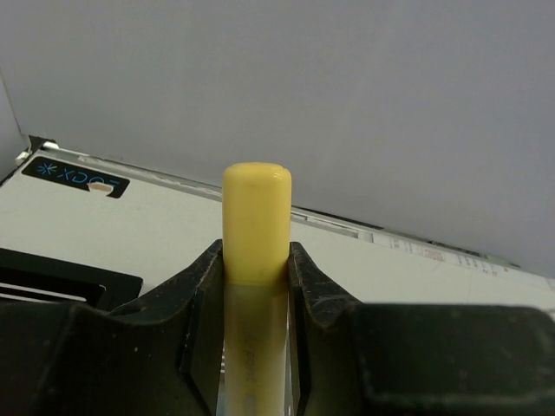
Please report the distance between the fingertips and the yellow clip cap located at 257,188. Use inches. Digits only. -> 1.7
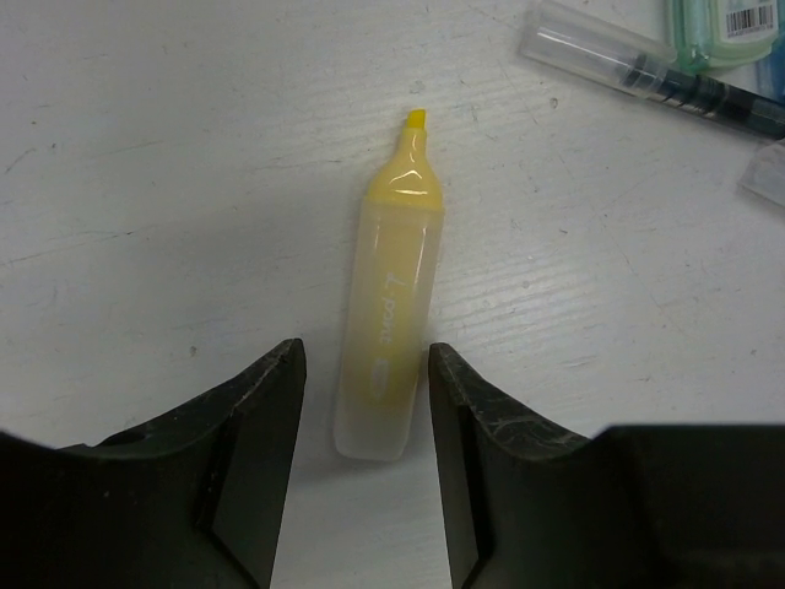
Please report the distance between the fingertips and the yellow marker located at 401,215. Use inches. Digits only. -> 1.7
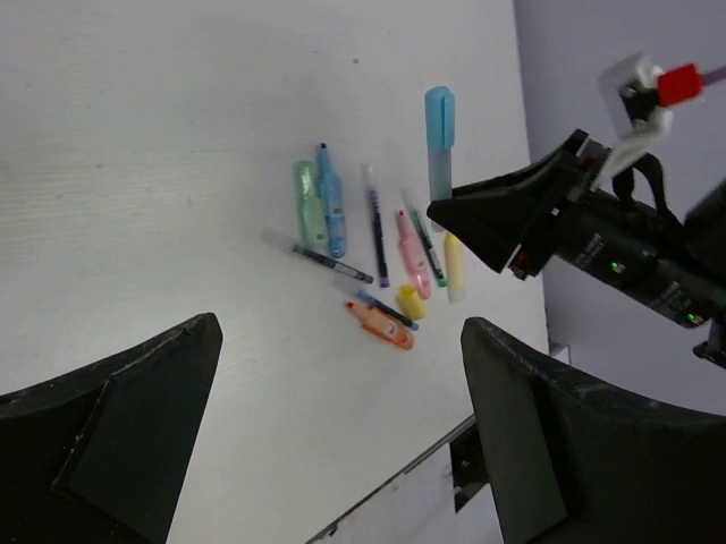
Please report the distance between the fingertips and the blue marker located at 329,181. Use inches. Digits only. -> 12.6
